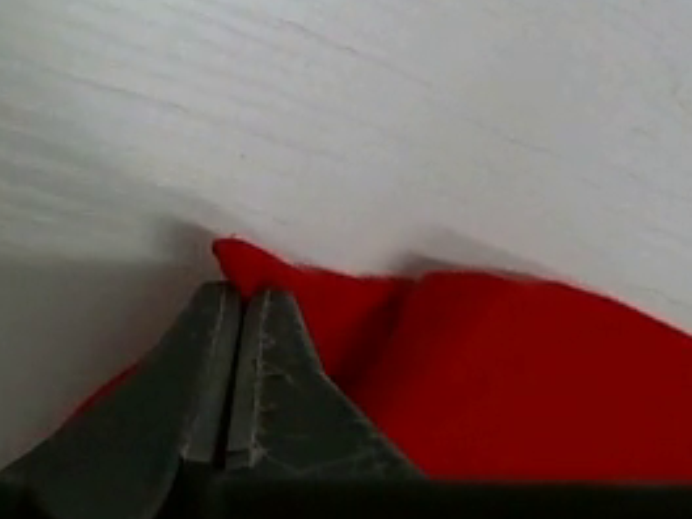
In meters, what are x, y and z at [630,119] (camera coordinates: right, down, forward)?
(0.050, -0.025, 0.183)

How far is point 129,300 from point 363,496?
0.125m

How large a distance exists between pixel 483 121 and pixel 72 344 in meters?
0.075

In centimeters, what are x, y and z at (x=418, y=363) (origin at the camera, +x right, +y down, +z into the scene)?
(1.2, 1.7, 17.5)

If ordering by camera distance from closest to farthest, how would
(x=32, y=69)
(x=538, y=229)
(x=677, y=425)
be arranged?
(x=32, y=69) < (x=538, y=229) < (x=677, y=425)

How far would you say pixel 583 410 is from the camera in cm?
19.6

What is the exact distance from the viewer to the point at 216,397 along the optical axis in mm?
102

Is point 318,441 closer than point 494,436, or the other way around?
point 318,441

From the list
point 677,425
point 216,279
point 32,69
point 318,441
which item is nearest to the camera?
point 318,441

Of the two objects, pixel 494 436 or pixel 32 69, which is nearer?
pixel 32 69

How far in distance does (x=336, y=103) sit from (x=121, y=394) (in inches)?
2.79

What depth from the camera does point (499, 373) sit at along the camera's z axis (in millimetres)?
184

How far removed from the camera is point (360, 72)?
15.8 centimetres

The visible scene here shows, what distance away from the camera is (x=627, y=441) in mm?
204

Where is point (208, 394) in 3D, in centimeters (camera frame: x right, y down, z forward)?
(-1.4, 1.3, 10.2)

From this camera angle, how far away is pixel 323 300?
165 millimetres

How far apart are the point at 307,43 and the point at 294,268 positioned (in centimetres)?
3.5

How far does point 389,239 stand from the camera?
0.170 meters

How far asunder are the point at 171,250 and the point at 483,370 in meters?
0.061

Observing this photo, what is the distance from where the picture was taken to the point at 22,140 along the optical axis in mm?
140

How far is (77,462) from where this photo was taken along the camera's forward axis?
3.28 inches

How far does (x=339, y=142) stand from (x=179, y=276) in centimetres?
3.2

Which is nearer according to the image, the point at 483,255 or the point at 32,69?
the point at 32,69
